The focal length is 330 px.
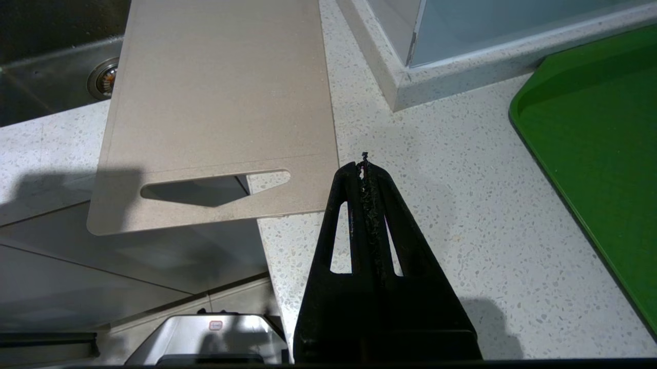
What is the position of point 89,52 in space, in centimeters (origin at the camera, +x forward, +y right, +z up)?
(68.2, -50.1, 27.9)

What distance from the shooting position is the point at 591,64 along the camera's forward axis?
37.1 cm

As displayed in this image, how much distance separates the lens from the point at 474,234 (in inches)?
12.60

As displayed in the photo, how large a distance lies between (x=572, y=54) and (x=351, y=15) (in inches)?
10.22

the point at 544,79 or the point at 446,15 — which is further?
the point at 544,79

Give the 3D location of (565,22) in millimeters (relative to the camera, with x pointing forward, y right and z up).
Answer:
(360, 258, 180)

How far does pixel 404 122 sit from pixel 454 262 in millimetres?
160

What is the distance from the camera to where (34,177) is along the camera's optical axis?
355 millimetres

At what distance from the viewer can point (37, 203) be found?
35.4 centimetres

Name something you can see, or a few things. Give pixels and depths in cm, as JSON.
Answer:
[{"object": "cream cutting board", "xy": [215, 103], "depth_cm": 38.5}, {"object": "bright green flat tray", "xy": [595, 128], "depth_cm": 36.7}]

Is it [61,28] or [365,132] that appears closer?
[365,132]

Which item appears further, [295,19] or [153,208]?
[295,19]

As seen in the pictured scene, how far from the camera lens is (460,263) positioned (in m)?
0.31

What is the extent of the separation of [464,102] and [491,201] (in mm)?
122

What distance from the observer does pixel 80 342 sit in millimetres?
943

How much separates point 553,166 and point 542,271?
116mm

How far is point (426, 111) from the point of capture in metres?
0.38

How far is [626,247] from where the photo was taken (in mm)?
309
